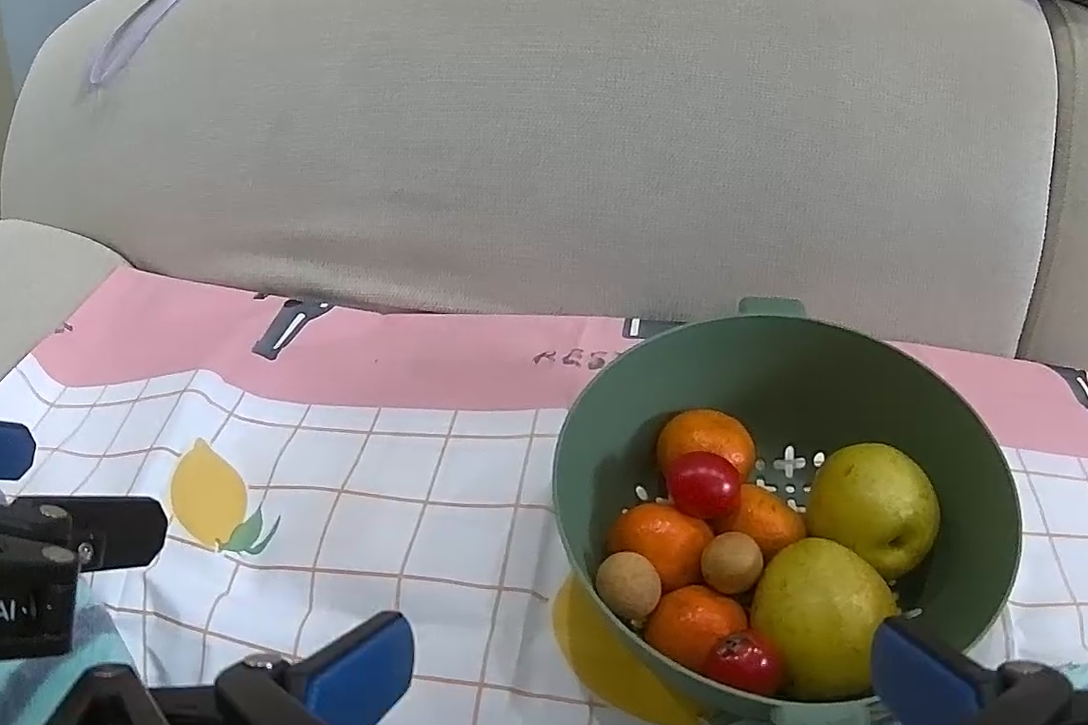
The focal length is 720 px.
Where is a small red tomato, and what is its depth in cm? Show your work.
Position in the image: (704, 482)
Opposite edges: (666, 485), (741, 485)
Apparent size = 741 − 666 = 75 px
True size ≈ 3.2 cm
Depth = focal length × true size / apparent size = 720 × 3.2 / 75 = 30.7 cm
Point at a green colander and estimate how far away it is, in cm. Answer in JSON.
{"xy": [810, 388], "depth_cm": 35.3}
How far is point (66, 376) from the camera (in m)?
0.391
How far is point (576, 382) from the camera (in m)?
0.414
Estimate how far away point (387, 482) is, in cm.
35.9
